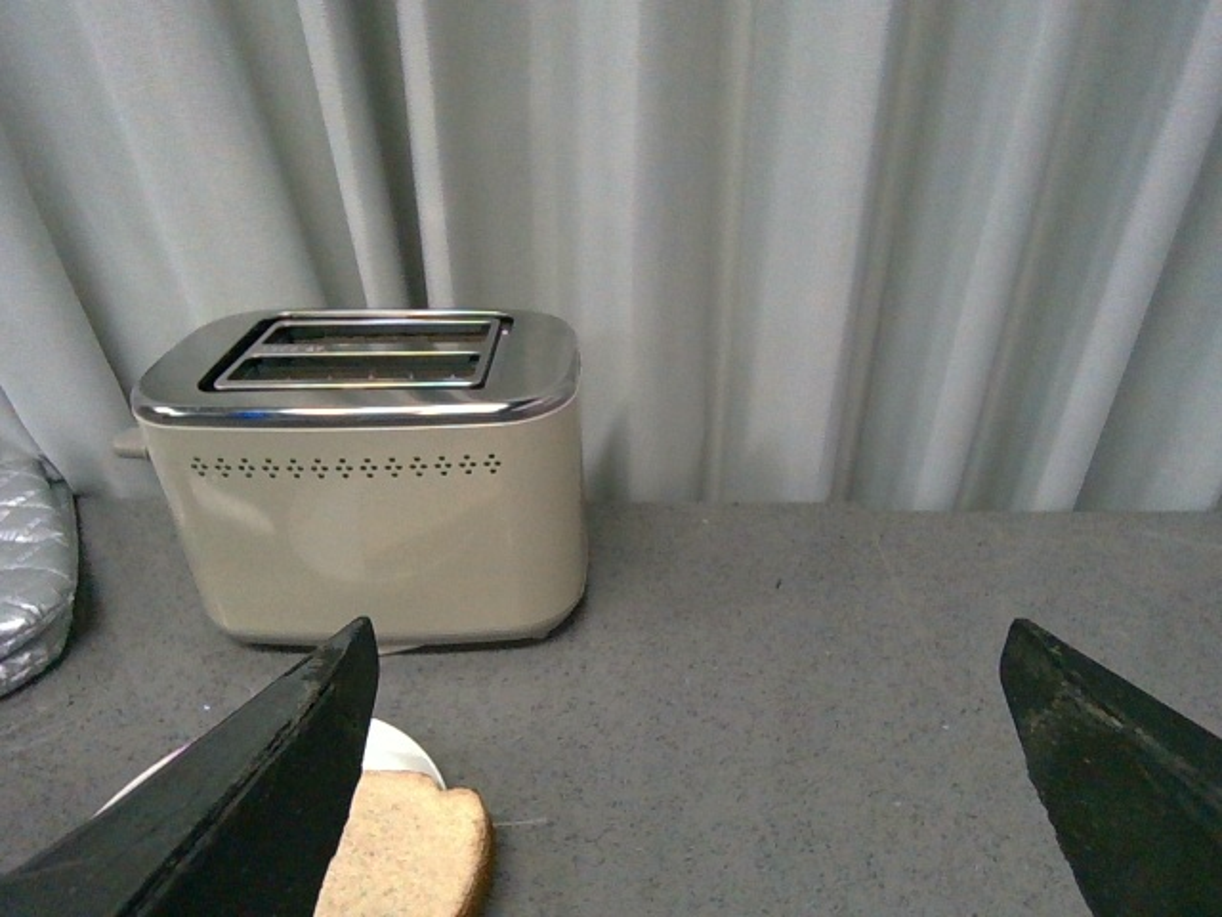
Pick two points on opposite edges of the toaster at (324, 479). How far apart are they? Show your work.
Real size ≈ 23.6 cm
Edge pixels: (160, 483), (580, 475)
Size in pixels = √((580 − 160)² + (483 − 475)²) = 420 px
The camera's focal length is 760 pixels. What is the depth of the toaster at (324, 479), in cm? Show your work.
Distance = focal length × real size / size in pixels = 760 × 23.6 / 420 = 42.7 cm
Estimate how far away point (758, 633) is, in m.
0.51
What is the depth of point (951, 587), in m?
0.55
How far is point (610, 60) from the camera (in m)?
0.50
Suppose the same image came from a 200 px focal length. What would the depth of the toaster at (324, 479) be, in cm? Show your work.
Distance = focal length × real size / size in pixels = 200 × 23.6 / 420 = 11.2 cm
